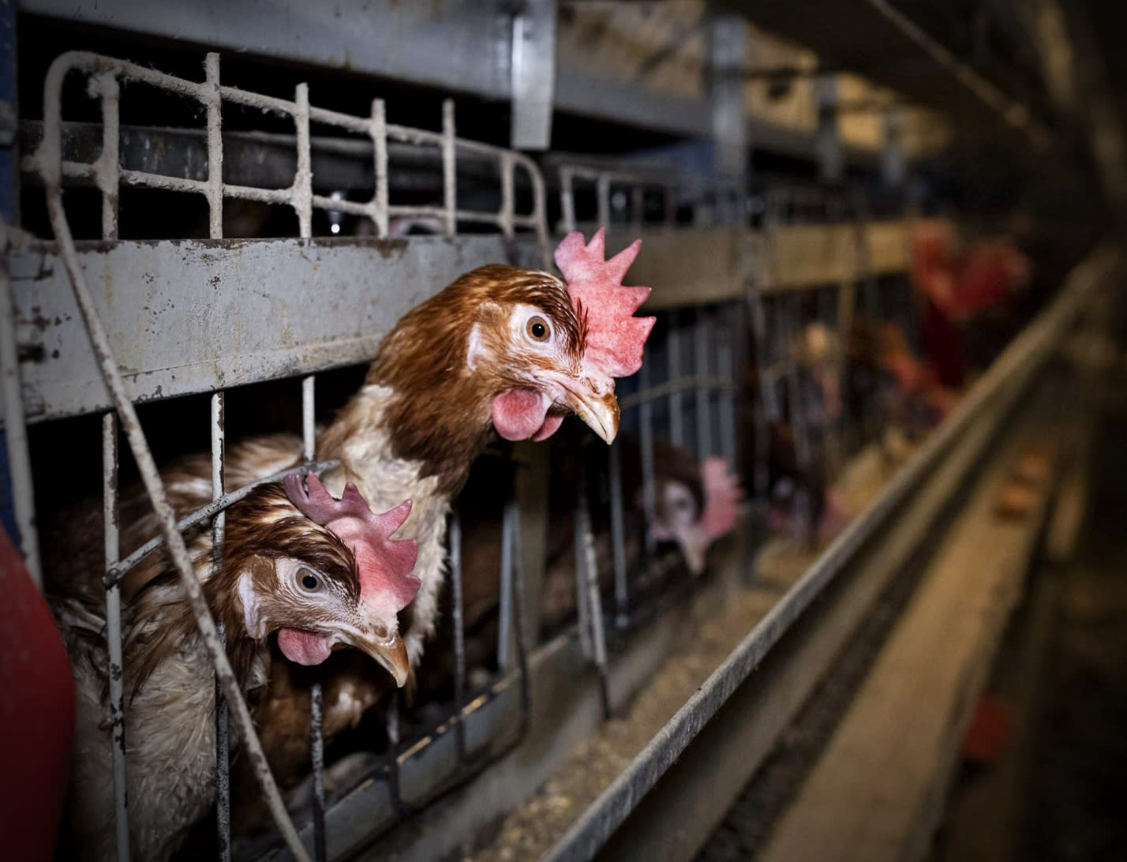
the vertical metal bar located at column 215, row 463 distance from viewpoint: 45.6 centimetres
measured depth of the surface at column 440, row 23: 58.5 centimetres
farther object (the surface at column 470, row 247 | the surface at column 185, row 163): the surface at column 470, row 247
